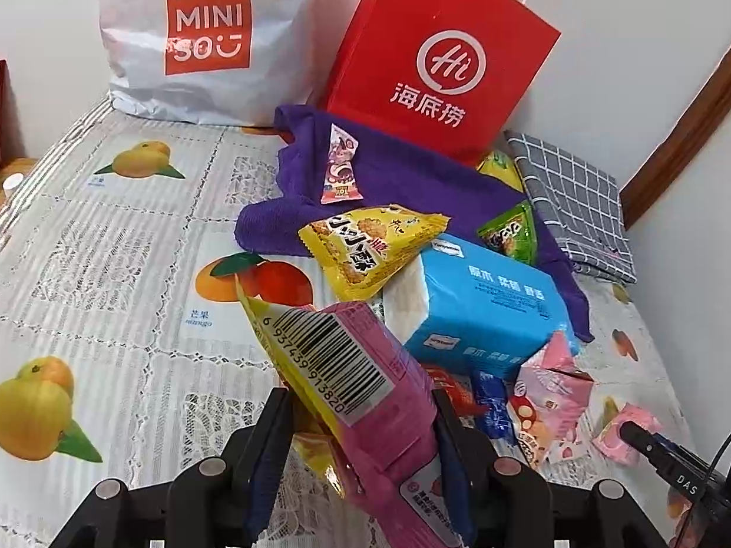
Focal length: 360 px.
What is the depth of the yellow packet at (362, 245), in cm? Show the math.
Real span ≈ 7.3 cm
Edges: (323, 271), (416, 211)
Apparent span = √((416 − 323)² + (271 − 211)²) = 111 px
Depth = focal length × real span ÷ apparent span = 360 × 7.3 ÷ 111 = 23.7 cm
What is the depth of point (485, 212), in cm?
44.4
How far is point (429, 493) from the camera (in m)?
0.09
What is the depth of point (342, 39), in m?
0.39
